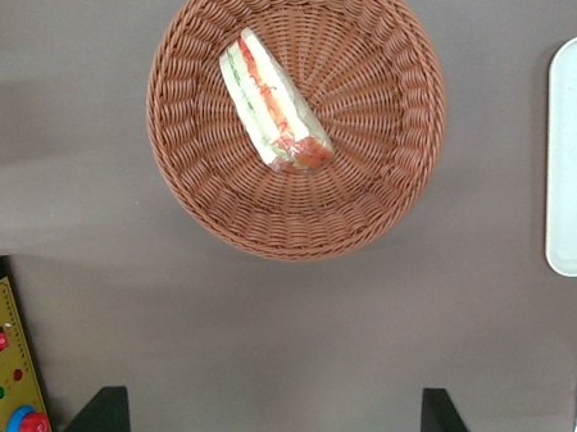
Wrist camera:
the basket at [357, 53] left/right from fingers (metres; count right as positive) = +0.056
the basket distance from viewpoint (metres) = 0.504
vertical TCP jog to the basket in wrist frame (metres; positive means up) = +0.179
